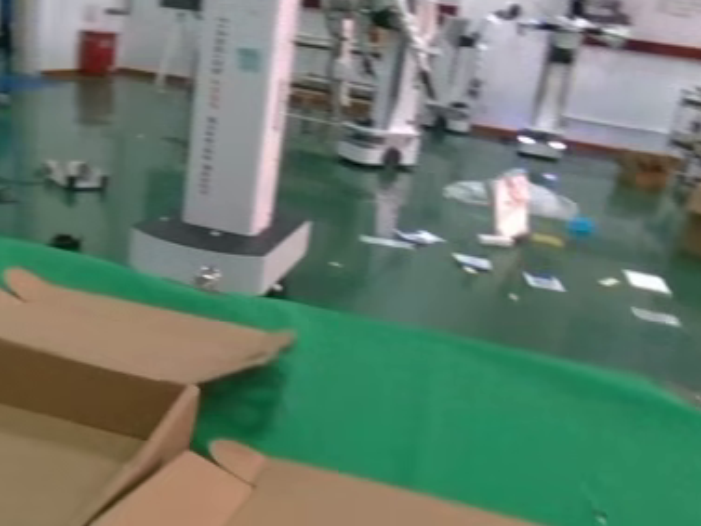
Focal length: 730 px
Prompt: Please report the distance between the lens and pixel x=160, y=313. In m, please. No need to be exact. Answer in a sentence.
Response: Looking through the camera, pixel x=160, y=313 is about 0.7 m away.

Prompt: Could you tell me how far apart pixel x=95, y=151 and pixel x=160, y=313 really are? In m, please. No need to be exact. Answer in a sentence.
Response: The distance from pixel x=95, y=151 to pixel x=160, y=313 is 4.6 m.

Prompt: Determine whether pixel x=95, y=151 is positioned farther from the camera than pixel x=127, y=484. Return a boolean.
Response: true

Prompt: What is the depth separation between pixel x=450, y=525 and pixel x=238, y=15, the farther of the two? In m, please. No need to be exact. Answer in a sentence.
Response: Along the optical axis, pixel x=238, y=15 lies beyond pixel x=450, y=525 by 2.0 m.

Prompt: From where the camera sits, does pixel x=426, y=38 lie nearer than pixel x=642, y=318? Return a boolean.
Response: false

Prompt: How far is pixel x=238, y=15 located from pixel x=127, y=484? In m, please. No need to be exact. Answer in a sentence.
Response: Pixel x=127, y=484 lies at a distance from pixel x=238, y=15 of about 2.3 m.

